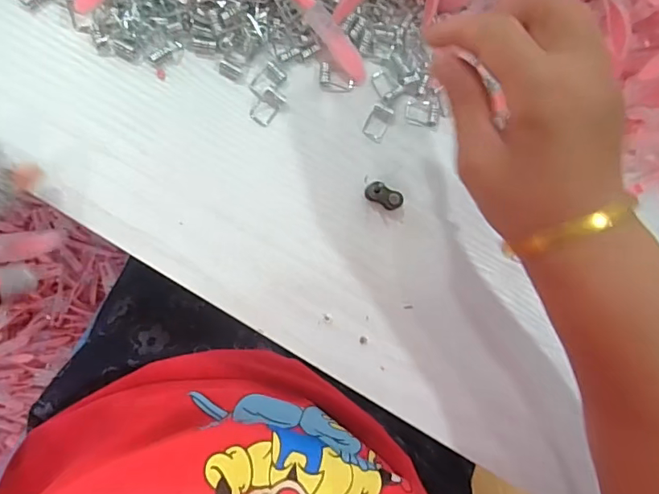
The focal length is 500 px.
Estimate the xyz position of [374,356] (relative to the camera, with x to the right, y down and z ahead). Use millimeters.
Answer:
(28, 68, 311)

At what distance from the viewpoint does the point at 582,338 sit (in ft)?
0.767

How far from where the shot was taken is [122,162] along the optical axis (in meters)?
0.298

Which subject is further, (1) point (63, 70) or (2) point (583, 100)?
(1) point (63, 70)

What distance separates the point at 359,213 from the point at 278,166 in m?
0.060

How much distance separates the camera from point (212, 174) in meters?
0.306

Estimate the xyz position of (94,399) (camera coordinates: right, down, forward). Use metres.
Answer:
(-0.189, 0.122, 0.397)

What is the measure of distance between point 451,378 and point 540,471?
0.279 feet

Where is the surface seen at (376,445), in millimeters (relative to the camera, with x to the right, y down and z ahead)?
(37, 154, 387)

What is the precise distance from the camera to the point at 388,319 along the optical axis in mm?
315

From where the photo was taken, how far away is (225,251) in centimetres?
30.1

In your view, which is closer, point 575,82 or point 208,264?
point 575,82

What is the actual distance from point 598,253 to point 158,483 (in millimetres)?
235

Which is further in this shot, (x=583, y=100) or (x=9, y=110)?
(x=9, y=110)

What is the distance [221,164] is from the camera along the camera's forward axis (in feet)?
1.010

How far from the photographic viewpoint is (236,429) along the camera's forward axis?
302 mm

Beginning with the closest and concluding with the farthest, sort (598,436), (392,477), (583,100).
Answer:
(583,100) → (598,436) → (392,477)

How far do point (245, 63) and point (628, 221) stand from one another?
0.765ft

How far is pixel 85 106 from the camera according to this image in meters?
0.297

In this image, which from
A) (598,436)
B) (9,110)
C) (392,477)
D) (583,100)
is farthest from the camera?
(392,477)

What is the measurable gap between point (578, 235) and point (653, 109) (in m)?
0.183

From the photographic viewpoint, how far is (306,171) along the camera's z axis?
0.317 metres
